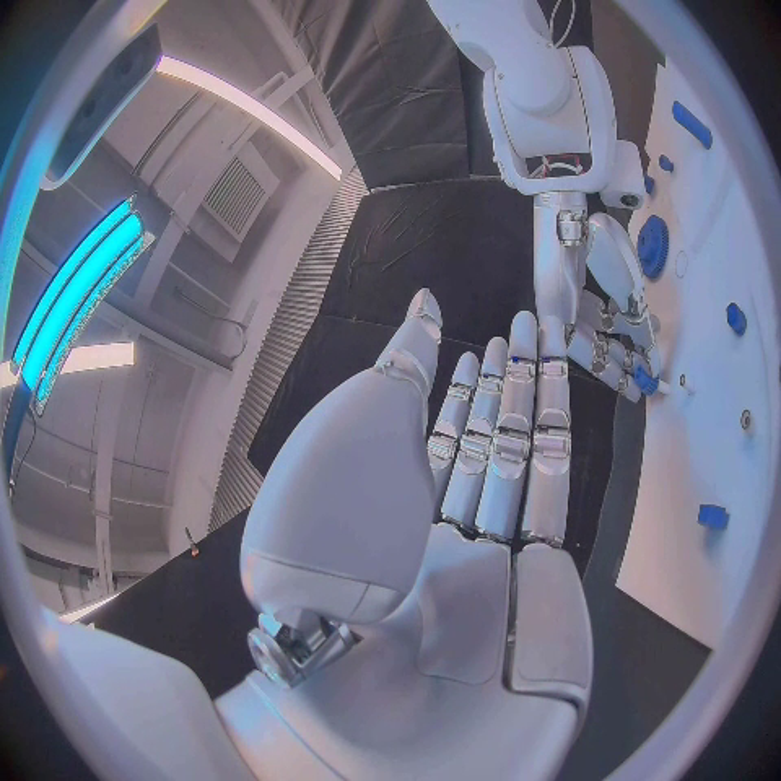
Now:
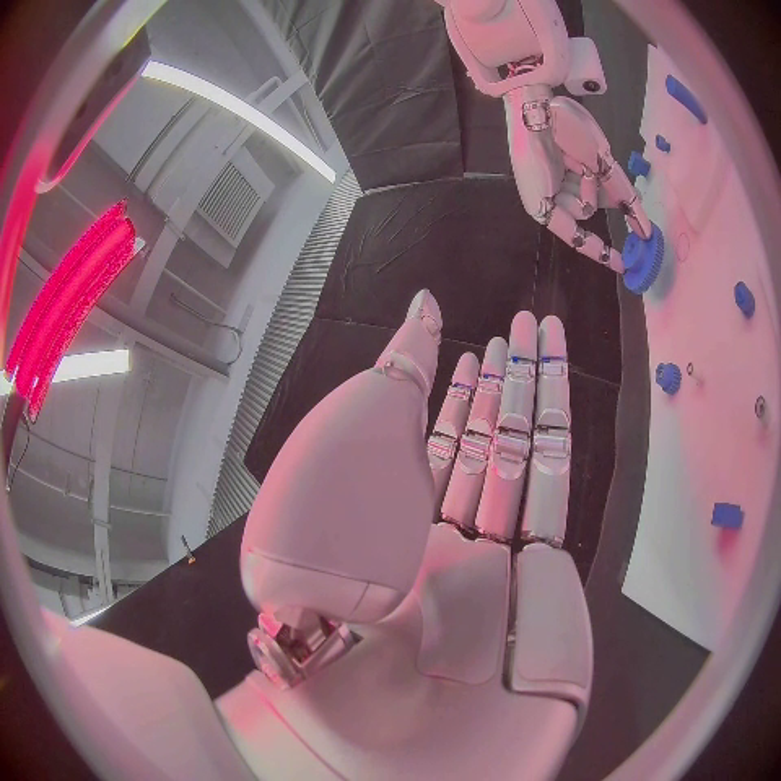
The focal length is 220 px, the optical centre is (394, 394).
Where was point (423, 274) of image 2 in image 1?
[426, 273]
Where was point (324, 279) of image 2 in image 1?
[329, 276]
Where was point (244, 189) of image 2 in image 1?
[250, 184]
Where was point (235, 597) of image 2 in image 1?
[236, 593]
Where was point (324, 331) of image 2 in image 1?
[329, 327]
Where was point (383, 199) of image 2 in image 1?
[388, 198]
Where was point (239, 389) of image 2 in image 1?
[243, 384]
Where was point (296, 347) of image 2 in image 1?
[301, 343]
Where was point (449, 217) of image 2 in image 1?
[455, 218]
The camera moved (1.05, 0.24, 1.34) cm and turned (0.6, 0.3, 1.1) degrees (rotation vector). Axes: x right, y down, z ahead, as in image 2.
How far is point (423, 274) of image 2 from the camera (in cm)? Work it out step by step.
Same point in image 1: (426, 273)
Lens distortion: too large to triangulate
Depth by eye ≈ 88.5 cm
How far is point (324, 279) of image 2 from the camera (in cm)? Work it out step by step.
Same point in image 1: (329, 276)
Lens distortion: too large to triangulate
Depth by eye ≈ 119.9 cm
